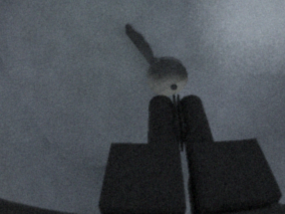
Q1. What depth would a depth sensor at the camera report for the surface at 74,1 (centimetres)? Answer in JSON.
A1. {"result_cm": 10.1}

Q2. In three-dimensional space, how far apart are the surface at 30,17 and the key at 159,67 (centimetres)? Answer in JSON.
A2. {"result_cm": 7.5}

Q3. I'd like the distance from the camera to the surface at 18,48. Answer in centimetres. Answer in JSON.
A3. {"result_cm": 11.7}

Q4. depth from camera for the key at 159,67
Answer in centimetres. Answer in JSON.
A4. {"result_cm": 11.7}

Q5. What's the depth of the surface at 86,69 in this frame (centimetres)? Answer in JSON.
A5. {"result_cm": 12.3}

Q6. In the actual world, the surface at 44,50 is how far from the surface at 18,48 (centimetres)? Answer in JSON.
A6. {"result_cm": 1.8}

